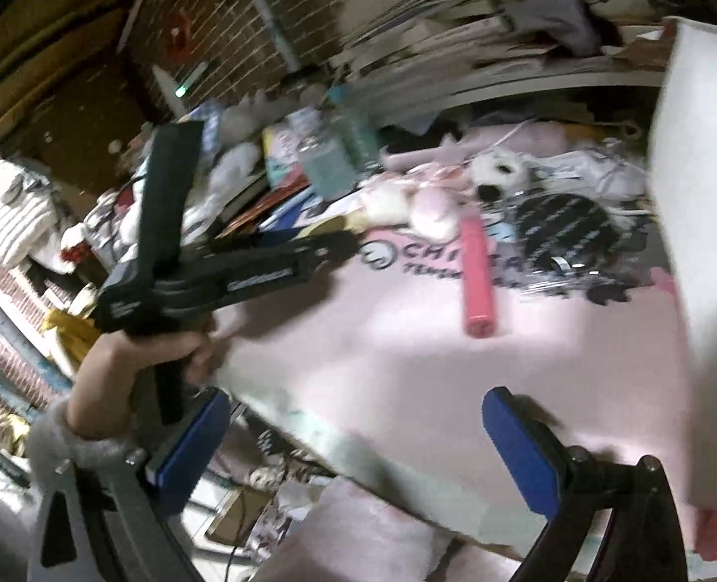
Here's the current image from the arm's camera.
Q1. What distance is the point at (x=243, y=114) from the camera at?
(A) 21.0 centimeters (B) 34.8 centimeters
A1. (B)

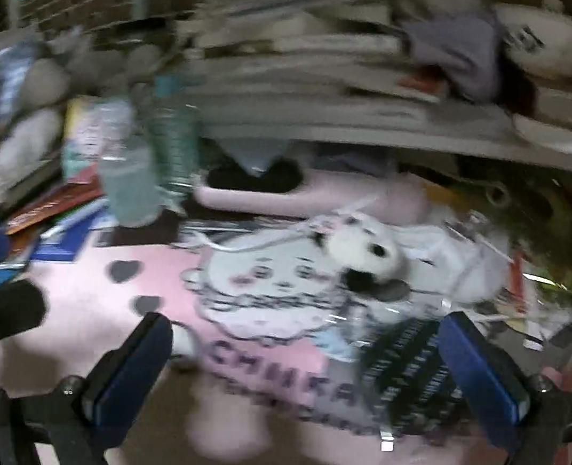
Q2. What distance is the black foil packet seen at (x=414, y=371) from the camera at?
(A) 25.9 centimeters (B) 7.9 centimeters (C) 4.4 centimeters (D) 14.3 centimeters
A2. (D)

